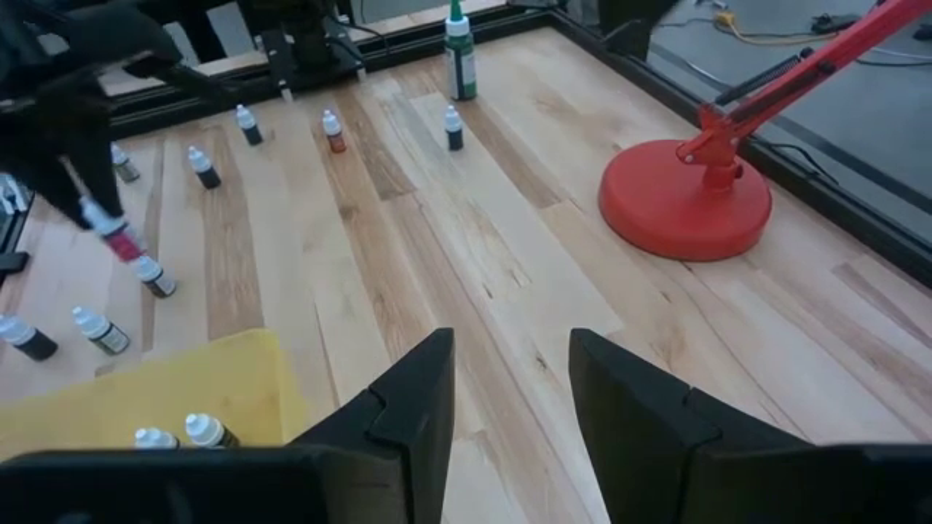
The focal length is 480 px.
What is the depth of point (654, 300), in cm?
37.7
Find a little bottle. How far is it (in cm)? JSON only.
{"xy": [108, 336], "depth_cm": 37.3}
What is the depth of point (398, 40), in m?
0.72
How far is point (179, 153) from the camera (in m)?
0.58
